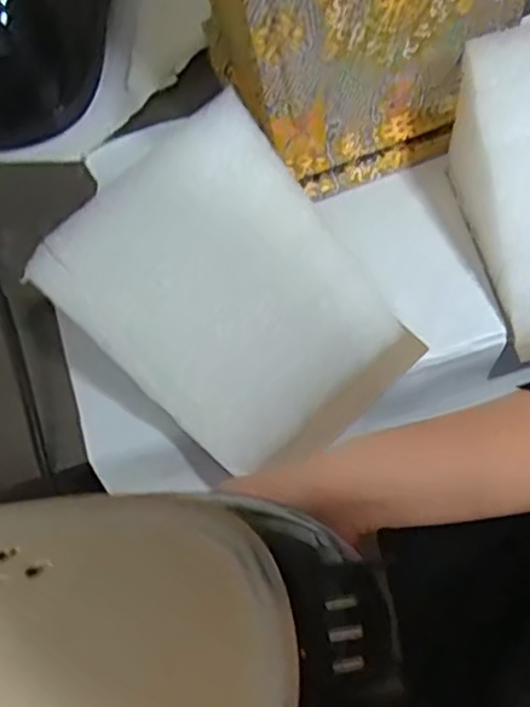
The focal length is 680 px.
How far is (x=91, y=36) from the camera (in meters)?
0.636

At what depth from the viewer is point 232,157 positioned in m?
0.449

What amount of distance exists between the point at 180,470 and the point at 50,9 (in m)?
0.362

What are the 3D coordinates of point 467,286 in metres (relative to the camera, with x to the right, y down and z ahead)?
(0.151, -0.046, 0.495)

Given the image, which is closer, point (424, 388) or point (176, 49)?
point (424, 388)

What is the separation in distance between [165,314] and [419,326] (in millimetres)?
177

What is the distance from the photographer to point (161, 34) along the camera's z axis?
620mm

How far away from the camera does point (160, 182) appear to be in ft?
1.456

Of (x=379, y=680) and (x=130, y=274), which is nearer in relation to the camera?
(x=130, y=274)

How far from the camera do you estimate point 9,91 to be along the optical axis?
0.605m

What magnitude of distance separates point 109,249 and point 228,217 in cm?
7.4

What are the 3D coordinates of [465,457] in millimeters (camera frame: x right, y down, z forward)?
(110, 57, 351)

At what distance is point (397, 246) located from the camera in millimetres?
517

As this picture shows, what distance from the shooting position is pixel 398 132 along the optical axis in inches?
20.73

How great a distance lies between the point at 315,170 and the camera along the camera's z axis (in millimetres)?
533

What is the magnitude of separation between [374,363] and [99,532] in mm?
300

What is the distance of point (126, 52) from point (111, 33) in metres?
0.030

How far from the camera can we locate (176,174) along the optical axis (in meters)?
0.445

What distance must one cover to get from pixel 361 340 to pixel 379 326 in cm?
1.7

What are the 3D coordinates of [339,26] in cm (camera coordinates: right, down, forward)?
(5.0, -18.9, 44.3)
